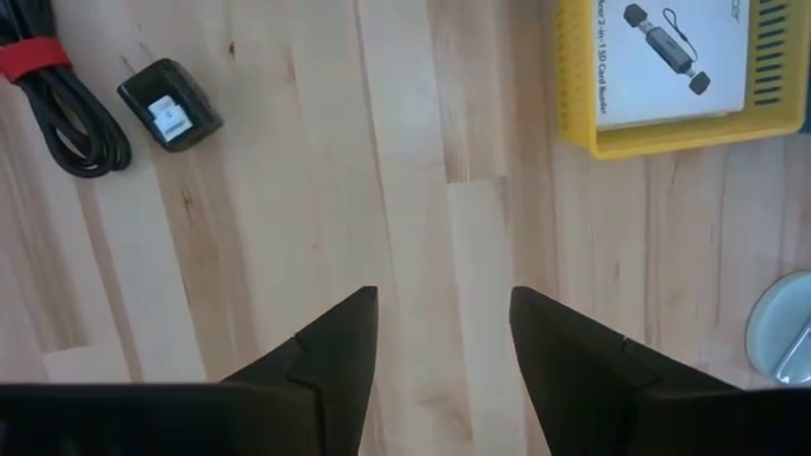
> Am I, at my fingertips, closer than 0.53 m to the white card at column 665, row 57?
yes
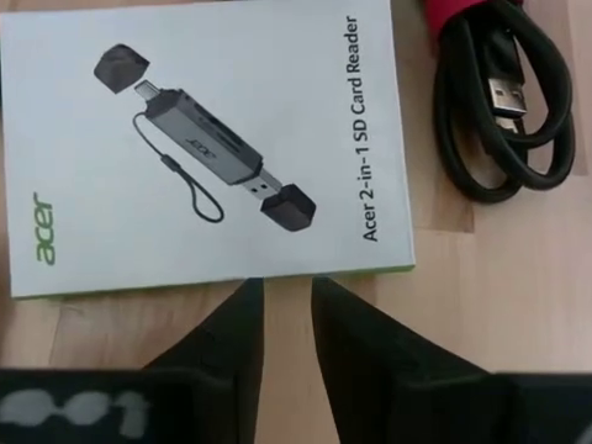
> Am I, at my fingertips, closer than 0.06 m to the white card-reader box at column 204, row 149?
yes
